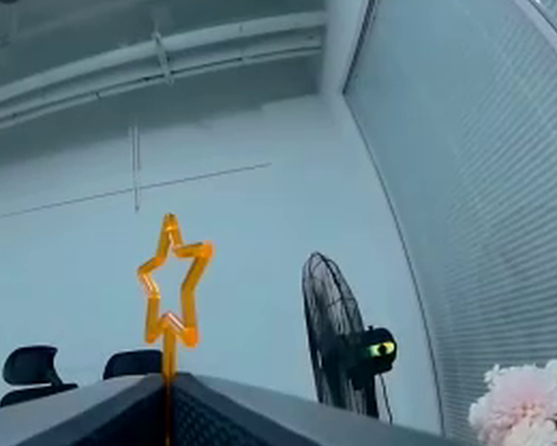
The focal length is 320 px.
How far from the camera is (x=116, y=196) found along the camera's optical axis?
77.40 inches

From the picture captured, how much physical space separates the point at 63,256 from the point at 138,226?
552 mm

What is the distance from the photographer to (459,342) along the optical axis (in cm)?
133.5

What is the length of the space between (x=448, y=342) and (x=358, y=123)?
48.78 inches

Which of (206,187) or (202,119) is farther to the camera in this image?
(202,119)

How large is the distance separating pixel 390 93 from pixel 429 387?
138.7 cm

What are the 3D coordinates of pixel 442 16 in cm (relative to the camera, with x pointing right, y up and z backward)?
(62.3, 70.6, -105.9)

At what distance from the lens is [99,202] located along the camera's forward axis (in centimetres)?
193.8

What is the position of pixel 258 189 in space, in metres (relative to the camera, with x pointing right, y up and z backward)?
(-0.122, 0.208, -2.059)

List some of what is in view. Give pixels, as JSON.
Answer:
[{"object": "star stick", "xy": [172, 288]}]

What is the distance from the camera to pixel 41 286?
1.681 m

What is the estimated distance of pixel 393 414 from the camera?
1.527 m

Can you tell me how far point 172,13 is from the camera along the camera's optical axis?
7.260ft

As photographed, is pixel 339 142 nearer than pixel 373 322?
No

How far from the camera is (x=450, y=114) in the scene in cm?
118.9

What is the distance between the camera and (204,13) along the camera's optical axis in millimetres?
2315

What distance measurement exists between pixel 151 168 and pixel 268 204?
0.839m
